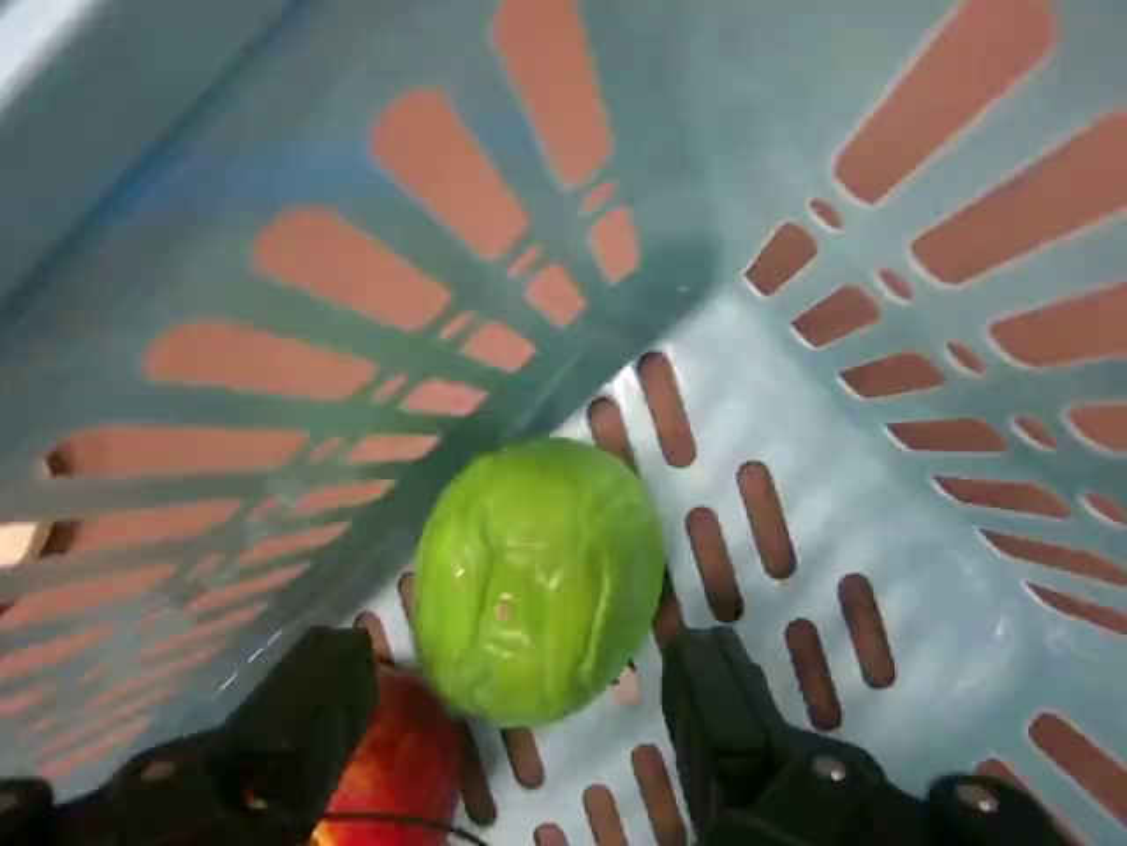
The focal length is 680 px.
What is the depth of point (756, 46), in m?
0.095
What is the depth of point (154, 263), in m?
0.070
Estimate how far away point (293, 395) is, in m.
0.113
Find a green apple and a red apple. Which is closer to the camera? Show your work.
Green apple: pixel (534, 584), depth: about 15.5 cm
Red apple: pixel (398, 767), depth: about 18.4 cm
Compare the depths: 15.5 < 18.4
Closer to the camera: green apple
